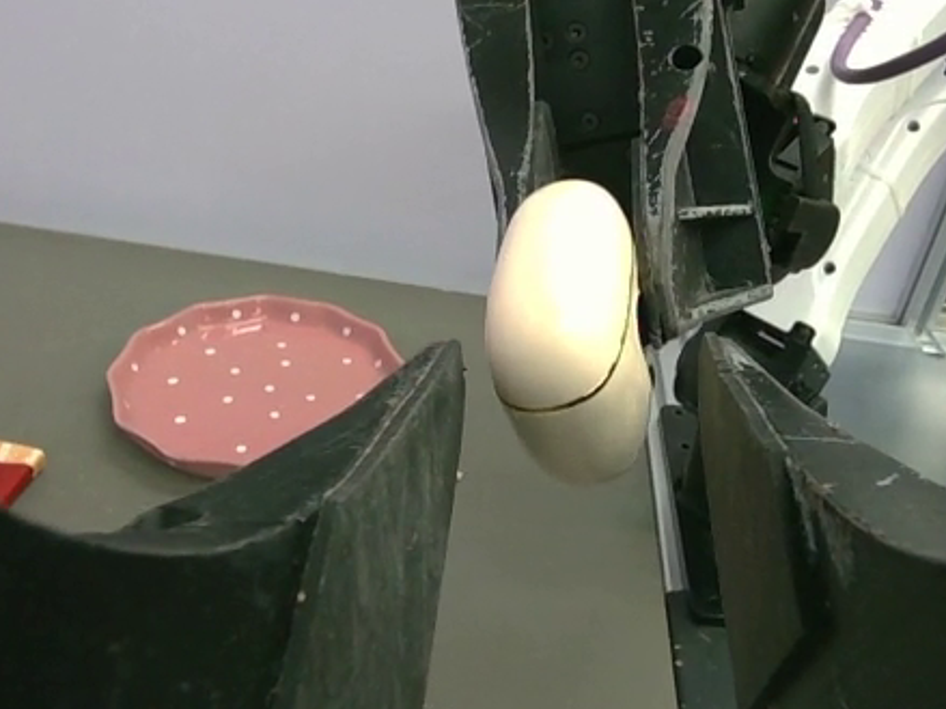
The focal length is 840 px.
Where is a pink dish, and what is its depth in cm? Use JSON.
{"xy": [218, 384], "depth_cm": 59.0}
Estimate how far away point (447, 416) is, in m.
0.130
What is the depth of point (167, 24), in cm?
72.8
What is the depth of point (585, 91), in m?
0.238
